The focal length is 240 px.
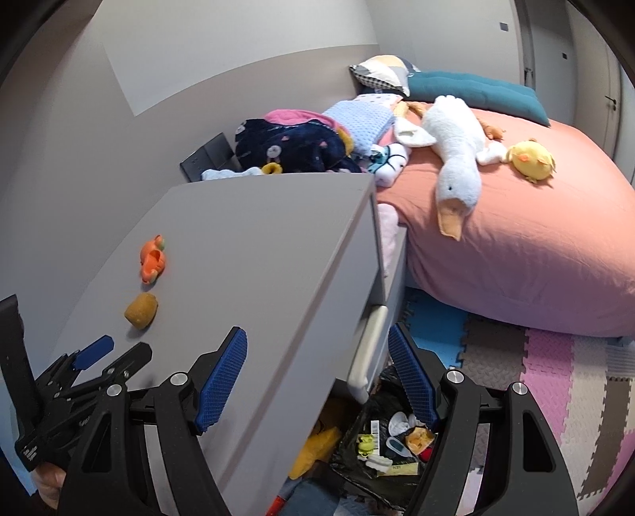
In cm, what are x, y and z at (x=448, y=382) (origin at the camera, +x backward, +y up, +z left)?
(-6.9, -4.0, -4.5)

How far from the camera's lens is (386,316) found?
0.535 m

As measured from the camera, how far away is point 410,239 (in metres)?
0.679

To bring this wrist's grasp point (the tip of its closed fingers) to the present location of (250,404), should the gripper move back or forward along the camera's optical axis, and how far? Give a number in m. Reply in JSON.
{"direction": "forward", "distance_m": 0.024}

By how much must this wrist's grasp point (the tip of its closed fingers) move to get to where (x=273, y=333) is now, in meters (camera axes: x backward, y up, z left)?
(-0.059, -0.017, 0.037)

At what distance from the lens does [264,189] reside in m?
0.345

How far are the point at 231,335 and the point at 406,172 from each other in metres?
0.809

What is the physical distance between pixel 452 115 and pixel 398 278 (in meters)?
0.692

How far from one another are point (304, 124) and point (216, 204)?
33.1cm

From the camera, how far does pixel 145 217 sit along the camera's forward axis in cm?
44.9

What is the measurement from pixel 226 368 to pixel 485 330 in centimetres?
100.4

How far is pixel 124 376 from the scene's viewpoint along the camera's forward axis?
0.400 feet

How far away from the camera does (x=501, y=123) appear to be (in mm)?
910

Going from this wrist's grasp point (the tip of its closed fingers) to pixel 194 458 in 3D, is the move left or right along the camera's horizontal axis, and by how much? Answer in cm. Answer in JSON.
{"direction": "left", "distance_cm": 3.3}

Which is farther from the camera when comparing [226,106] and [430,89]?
[430,89]

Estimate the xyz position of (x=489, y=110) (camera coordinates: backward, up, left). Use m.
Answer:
(-1.078, 1.058, -1.161)

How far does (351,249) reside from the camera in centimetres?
26.5

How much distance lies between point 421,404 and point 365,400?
0.596 metres

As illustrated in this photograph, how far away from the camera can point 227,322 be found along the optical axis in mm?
206

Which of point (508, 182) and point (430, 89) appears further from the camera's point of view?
point (430, 89)

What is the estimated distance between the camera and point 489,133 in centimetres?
82.8

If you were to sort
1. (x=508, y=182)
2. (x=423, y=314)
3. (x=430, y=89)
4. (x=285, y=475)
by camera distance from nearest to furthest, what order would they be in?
1. (x=285, y=475)
2. (x=508, y=182)
3. (x=423, y=314)
4. (x=430, y=89)

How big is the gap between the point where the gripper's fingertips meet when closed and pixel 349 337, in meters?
0.215

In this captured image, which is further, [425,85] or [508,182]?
[425,85]

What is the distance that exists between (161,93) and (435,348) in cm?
119.1

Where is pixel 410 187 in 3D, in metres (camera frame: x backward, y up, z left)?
(-0.690, 0.246, -0.288)

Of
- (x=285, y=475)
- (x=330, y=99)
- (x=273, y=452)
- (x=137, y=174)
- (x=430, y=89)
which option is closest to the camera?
(x=273, y=452)
